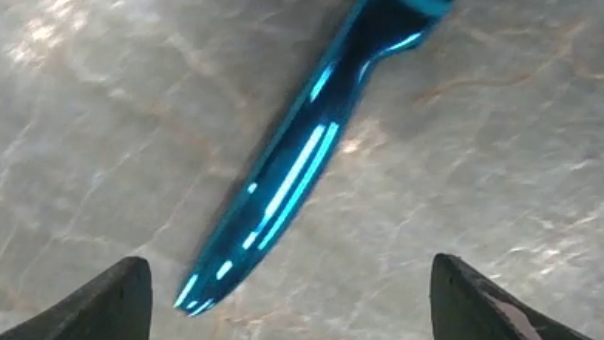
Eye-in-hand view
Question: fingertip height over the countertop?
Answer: The fingertips are 40 mm off the countertop.

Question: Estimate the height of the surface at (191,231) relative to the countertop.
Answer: Measured up from the countertop, the surface at (191,231) is at 0 mm.

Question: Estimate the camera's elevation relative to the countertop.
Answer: The lens's height over the countertop is 160 mm.

